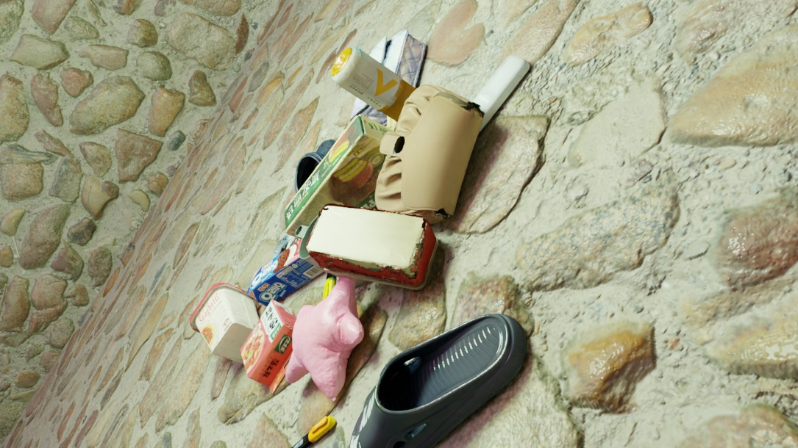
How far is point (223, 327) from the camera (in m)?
1.240
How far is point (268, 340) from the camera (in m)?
1.138
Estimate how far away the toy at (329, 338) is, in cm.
98.2
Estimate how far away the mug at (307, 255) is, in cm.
107.5
